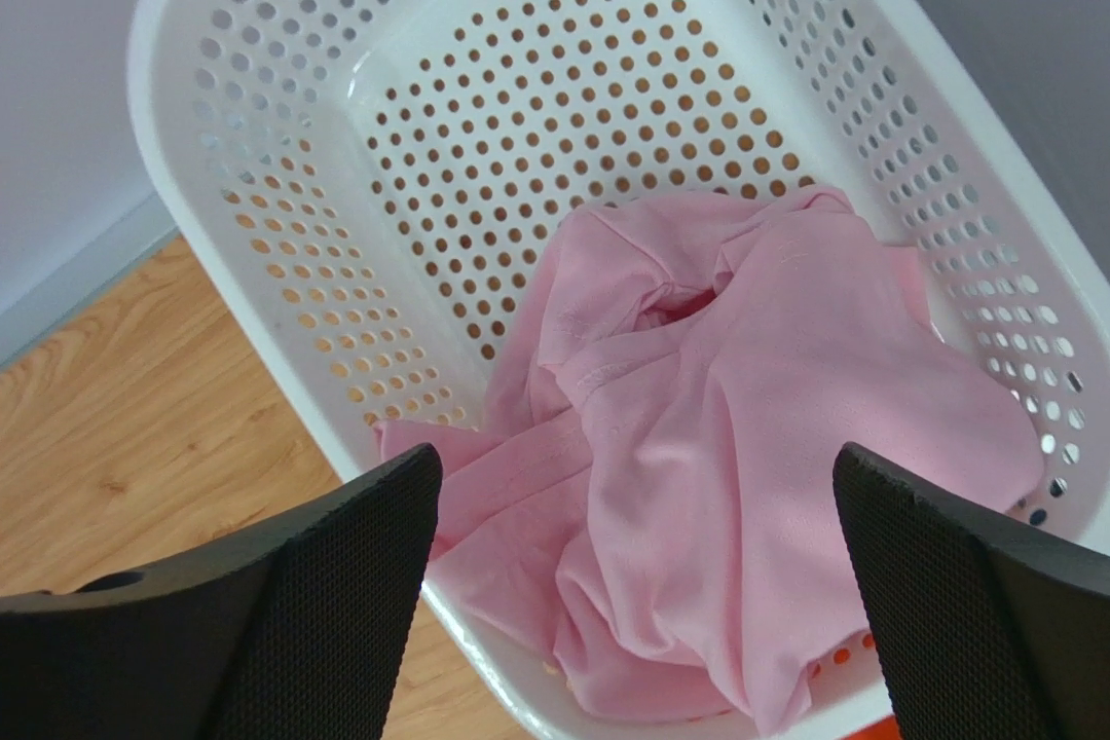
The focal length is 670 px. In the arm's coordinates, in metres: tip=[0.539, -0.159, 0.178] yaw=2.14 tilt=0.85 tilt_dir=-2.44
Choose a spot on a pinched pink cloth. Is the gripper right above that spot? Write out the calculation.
Pinched pink cloth: pixel (722, 345)
Going straight down, the gripper lands at: (680, 408)
Offset right in the image ≈ 0.015 m
Offset up in the image ≈ 0.021 m
Image right, in the arm's axes = (cos(yaw), sin(yaw)) = (cos(2.14), sin(2.14)) = (-0.539, 0.842)
Image up, in the arm's axes = (-sin(yaw), cos(yaw)) = (-0.842, -0.539)
Move = offset right × image right + offset up × image up = 0.015 × (-0.539, 0.842) + 0.021 × (-0.842, -0.539) = (-0.026, 0.001) m
Target = tip + move = (0.539, -0.159) + (-0.026, 0.001) = (0.513, -0.158) m
Distance to move = √((-0.026)² + 0.001²) = 0.026 m
Lined up (within 0.02 m)? 0.026 ≥ 0.02, so no
